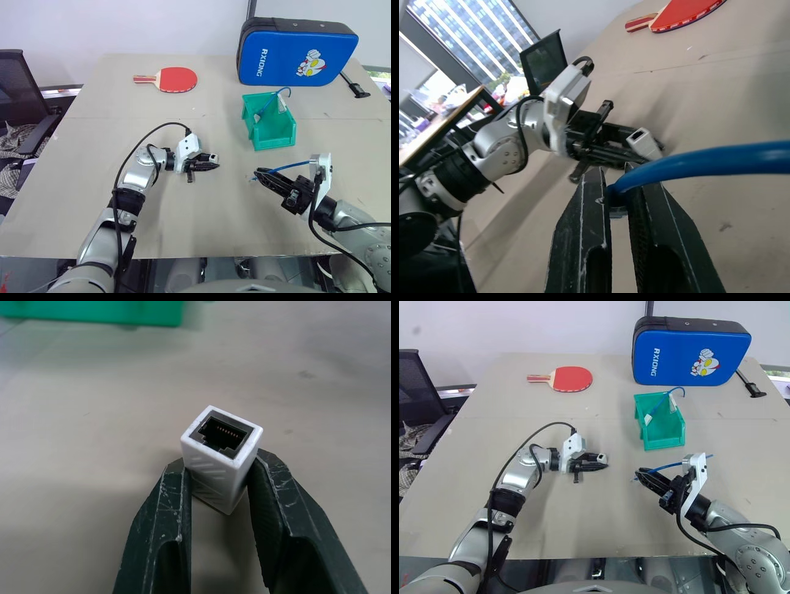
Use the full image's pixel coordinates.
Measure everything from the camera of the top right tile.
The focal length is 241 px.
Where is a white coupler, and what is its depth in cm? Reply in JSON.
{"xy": [642, 137], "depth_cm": 23.0}
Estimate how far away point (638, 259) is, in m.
0.067
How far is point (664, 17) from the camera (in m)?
0.477
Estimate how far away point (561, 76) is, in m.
0.237
